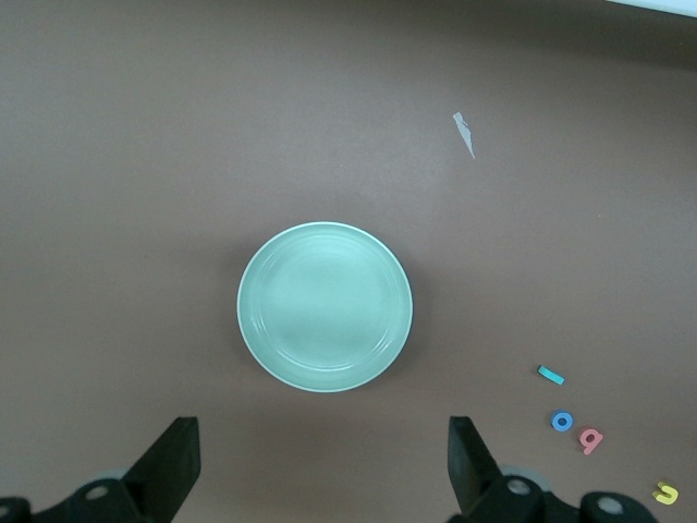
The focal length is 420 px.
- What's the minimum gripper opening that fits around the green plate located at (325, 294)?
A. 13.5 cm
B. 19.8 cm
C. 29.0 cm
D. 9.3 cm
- B.
